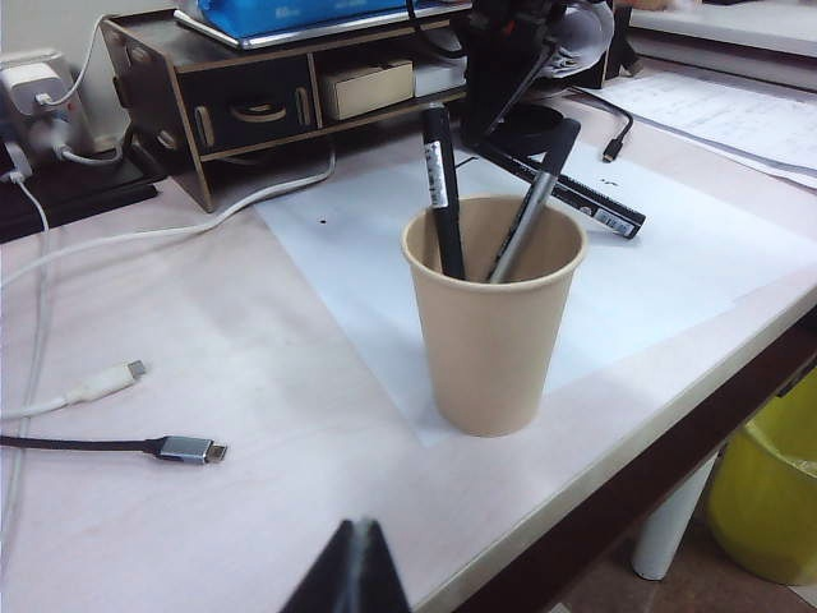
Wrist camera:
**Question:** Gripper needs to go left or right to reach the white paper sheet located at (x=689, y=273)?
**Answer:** Should be right.

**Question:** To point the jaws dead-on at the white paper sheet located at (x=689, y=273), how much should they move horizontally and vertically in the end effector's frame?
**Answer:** Shift 17.9 centimetres to the right and 8.1 centimetres down.

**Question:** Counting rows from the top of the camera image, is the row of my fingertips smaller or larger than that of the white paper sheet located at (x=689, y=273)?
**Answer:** The row number is larger for the fingertips.

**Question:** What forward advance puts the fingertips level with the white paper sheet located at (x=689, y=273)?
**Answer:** Looks like 27.1 centimetres.

